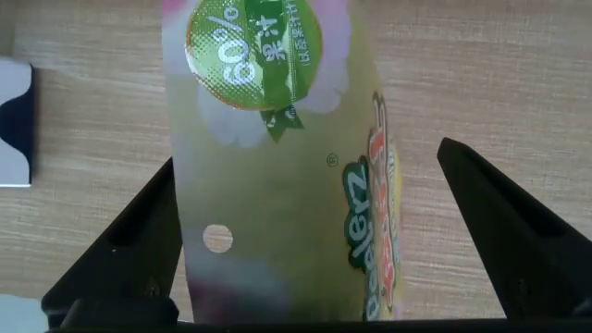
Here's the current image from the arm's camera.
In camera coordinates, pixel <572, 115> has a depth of 9 in.
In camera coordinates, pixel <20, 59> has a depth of 11 in.
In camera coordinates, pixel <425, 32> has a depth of 10 in.
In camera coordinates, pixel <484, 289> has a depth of 10 in.
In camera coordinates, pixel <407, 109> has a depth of 10 in.
